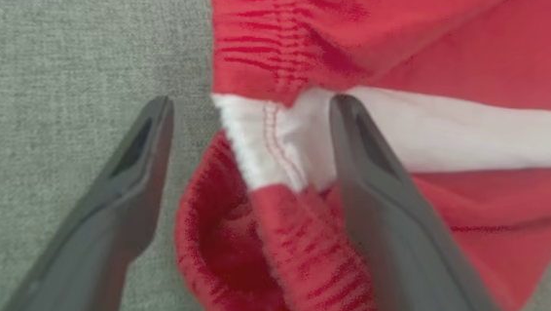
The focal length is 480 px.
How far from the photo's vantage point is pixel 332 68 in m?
0.11

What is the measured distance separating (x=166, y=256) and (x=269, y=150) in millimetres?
46

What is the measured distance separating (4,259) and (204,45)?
0.08 m

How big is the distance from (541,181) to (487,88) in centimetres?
4.2

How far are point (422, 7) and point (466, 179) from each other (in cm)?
6.2

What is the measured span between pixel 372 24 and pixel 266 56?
0.03 meters

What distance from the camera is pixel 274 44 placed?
0.10 m

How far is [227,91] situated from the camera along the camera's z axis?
3.96 inches

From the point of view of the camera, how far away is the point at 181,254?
0.390ft

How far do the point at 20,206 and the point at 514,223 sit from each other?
0.491 feet

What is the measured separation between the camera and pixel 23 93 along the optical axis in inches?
4.90

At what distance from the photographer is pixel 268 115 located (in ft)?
0.34

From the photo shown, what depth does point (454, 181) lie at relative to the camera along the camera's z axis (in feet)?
0.50

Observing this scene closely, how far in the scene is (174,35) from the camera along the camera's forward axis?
145 mm

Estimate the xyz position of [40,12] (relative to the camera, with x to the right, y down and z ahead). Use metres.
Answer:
(-0.070, -0.043, 0.133)

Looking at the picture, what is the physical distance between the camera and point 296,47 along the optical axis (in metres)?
0.10

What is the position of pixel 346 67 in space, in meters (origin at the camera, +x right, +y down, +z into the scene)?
(0.017, -0.021, 0.112)

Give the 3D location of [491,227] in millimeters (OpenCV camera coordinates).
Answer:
(69, 23, 159)
